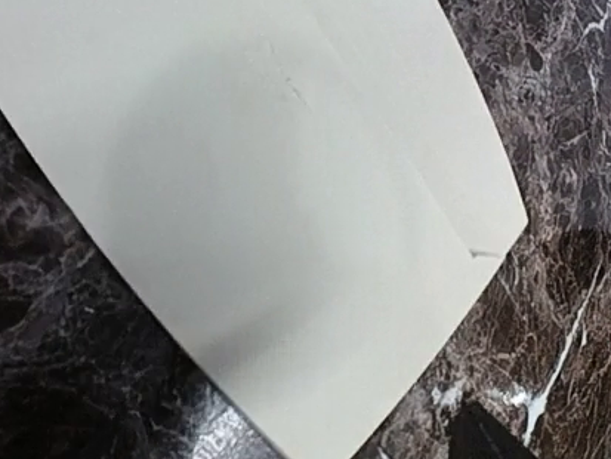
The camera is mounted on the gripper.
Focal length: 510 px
how far is the envelope at [224, 62] away from the gripper tips Distance is 10.0 cm.
